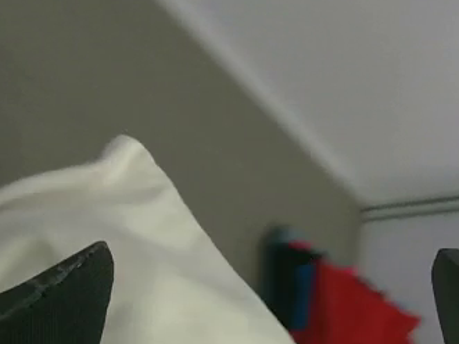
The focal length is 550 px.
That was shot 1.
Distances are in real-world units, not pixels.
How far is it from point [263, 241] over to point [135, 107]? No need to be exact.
They're about 9 inches apart.
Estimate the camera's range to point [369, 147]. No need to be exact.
It's 31 inches away.
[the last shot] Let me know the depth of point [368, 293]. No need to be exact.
Roughly 24 inches from the viewpoint.
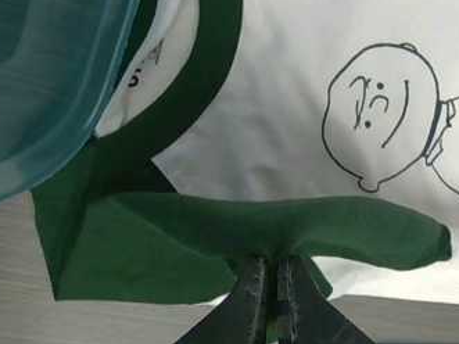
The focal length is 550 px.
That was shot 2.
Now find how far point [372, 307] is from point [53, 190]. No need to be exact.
About 10 inches.
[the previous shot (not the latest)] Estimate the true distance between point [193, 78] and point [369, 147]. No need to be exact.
~13 inches
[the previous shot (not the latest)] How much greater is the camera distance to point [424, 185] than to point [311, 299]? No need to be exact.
Around 10 inches, I think.
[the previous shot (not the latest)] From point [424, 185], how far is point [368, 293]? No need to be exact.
Estimated: 12 inches.
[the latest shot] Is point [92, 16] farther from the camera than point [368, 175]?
no
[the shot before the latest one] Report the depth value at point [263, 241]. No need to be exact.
That's 24 inches.
